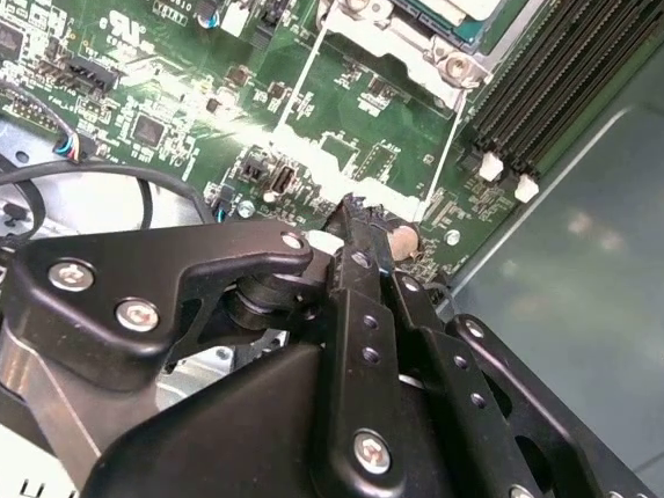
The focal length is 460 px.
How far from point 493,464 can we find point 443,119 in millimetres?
156

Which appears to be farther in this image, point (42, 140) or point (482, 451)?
point (42, 140)

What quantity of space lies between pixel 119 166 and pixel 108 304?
142 millimetres

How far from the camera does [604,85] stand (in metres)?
0.189

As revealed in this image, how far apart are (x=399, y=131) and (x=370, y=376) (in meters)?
0.143

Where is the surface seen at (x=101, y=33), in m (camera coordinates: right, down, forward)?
(-0.087, -0.081, 0.171)

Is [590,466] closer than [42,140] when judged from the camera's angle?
Yes

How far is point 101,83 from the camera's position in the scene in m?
0.176

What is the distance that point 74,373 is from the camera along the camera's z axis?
66mm

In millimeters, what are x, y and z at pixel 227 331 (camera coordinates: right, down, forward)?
(-24, 19, 104)

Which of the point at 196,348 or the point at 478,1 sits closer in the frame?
the point at 196,348

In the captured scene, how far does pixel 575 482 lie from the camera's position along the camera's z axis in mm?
85

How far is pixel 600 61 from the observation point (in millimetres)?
185

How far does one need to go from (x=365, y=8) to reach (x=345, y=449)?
0.156 metres

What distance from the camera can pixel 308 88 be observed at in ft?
0.612

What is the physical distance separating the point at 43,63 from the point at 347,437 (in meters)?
0.188

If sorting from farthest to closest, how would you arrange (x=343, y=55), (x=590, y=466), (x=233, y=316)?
1. (x=343, y=55)
2. (x=233, y=316)
3. (x=590, y=466)

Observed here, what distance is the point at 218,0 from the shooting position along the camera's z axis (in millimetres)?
154

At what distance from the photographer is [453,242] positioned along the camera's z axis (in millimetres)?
229

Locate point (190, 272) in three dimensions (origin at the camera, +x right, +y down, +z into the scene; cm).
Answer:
(-2.6, 0.4, 8.5)

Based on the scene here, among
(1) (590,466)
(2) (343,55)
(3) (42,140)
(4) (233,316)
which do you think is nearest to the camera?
(1) (590,466)

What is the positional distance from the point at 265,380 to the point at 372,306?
0.032 meters

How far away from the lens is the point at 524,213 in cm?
21.5
